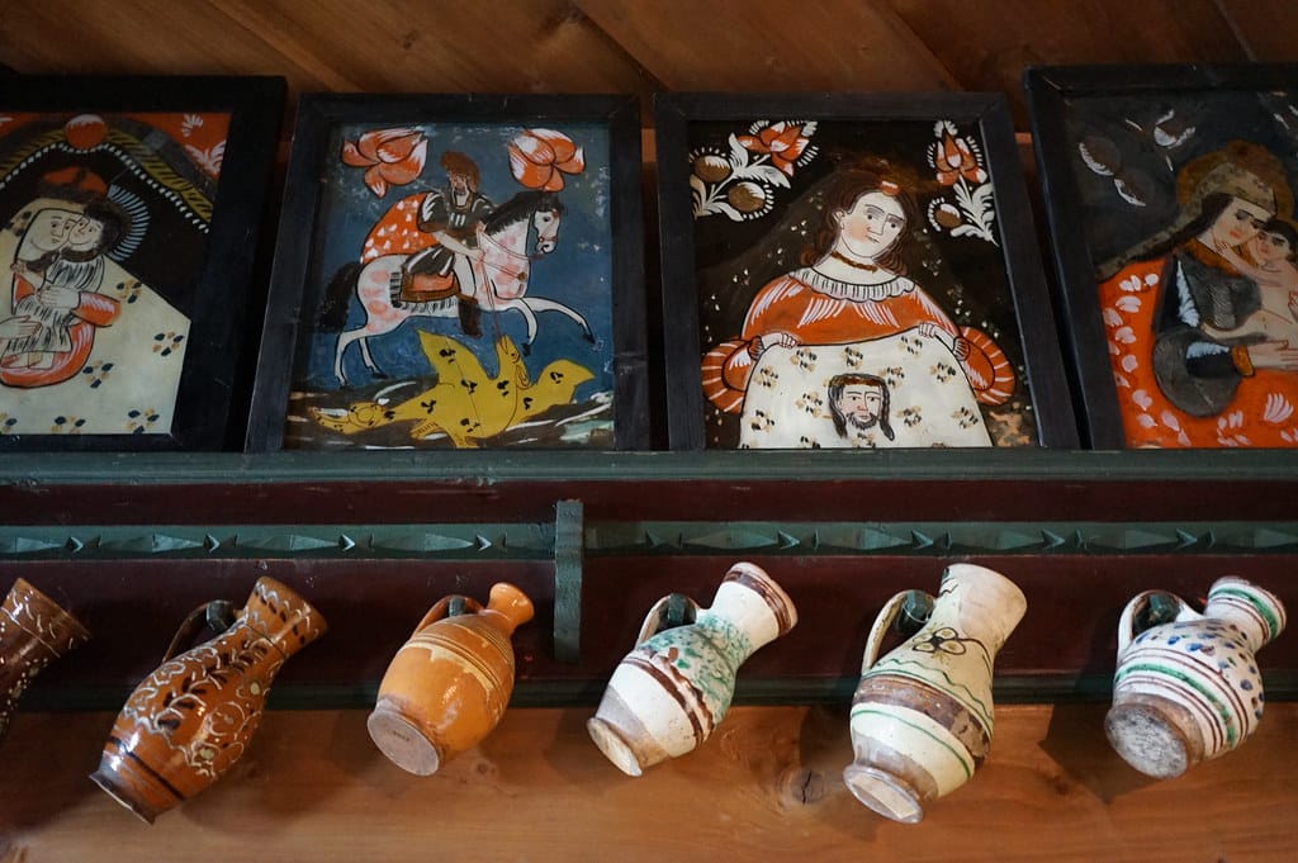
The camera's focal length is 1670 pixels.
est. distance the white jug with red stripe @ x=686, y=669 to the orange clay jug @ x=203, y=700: 1.2 ft
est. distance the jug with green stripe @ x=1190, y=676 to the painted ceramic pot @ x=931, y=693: 0.7 ft
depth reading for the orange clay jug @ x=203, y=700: 4.1 ft
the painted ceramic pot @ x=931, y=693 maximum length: 0.7 ft
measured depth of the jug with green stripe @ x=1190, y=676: 4.2 ft
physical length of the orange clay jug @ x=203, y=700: 0.7 ft
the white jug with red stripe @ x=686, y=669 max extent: 0.6 ft
